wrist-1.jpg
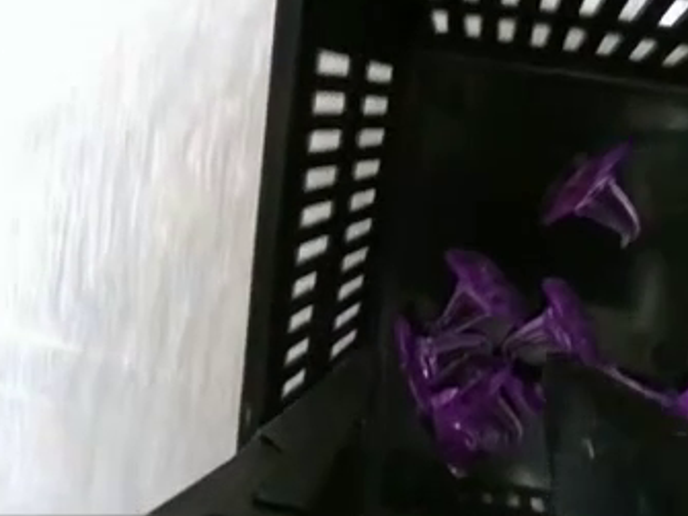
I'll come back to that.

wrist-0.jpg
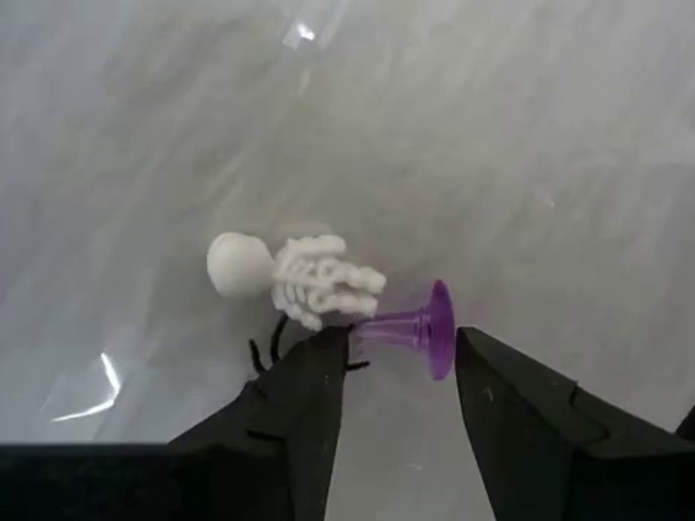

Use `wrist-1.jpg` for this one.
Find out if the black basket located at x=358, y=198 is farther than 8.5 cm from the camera Yep
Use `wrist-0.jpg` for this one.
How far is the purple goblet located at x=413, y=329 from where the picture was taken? ~10.5 cm
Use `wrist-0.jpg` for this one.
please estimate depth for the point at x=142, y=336 ~9.6 cm
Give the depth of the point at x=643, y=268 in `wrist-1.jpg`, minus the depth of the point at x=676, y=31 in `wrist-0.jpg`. 4.7 cm
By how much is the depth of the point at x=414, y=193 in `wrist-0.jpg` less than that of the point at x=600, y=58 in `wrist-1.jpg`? 3.7 cm
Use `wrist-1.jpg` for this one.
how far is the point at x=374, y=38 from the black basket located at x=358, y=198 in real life ~3.4 cm
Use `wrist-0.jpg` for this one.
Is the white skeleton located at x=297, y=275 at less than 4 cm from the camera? Nope
